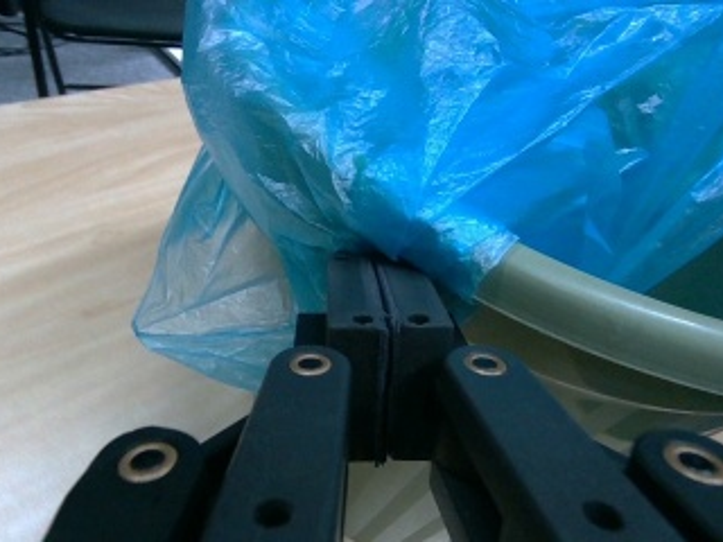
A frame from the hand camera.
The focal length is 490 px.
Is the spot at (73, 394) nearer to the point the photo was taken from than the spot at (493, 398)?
No.
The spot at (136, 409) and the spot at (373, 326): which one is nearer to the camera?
The spot at (373, 326).
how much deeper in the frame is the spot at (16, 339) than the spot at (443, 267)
About 6 in.
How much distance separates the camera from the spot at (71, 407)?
About 9 in.
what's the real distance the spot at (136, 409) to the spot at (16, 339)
About 3 in.
